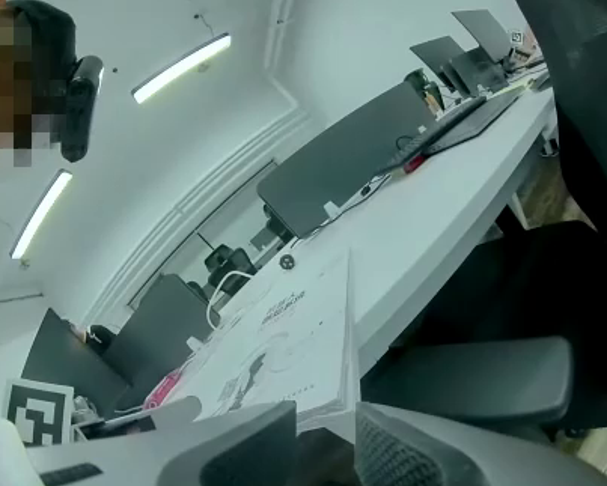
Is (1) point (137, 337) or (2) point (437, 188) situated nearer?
(2) point (437, 188)

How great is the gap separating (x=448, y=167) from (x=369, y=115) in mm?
576

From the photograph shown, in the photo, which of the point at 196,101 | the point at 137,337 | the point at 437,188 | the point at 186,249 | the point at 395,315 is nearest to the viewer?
the point at 395,315

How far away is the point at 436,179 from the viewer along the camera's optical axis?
1.152ft

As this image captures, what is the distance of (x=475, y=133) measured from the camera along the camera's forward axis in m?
0.390

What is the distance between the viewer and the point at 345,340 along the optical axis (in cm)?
14.7

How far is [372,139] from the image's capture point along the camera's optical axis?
2.686 ft

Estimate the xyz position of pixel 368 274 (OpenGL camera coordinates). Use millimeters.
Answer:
(72, -34, -245)

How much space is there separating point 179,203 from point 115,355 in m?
2.811

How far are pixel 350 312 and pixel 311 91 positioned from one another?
155.61 inches

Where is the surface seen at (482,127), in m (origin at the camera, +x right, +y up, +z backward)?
(0.360, 0.261, -0.385)

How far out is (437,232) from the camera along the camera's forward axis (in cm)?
20.9

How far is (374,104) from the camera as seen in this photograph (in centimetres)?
82.2

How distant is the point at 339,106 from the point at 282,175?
9.869ft

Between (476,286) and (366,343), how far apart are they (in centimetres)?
44.7

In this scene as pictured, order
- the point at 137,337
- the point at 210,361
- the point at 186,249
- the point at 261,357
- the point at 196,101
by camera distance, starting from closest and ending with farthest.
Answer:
the point at 261,357 → the point at 210,361 → the point at 137,337 → the point at 196,101 → the point at 186,249

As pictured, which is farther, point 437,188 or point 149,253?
point 149,253

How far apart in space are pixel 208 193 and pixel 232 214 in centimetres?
60.1

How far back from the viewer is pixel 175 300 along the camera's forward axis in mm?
680

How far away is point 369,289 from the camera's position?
21.3 centimetres

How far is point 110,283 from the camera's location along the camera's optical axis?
285.5cm

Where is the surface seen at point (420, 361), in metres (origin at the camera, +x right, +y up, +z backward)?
(0.125, -0.123, -0.200)

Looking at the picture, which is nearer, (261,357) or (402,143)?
(261,357)
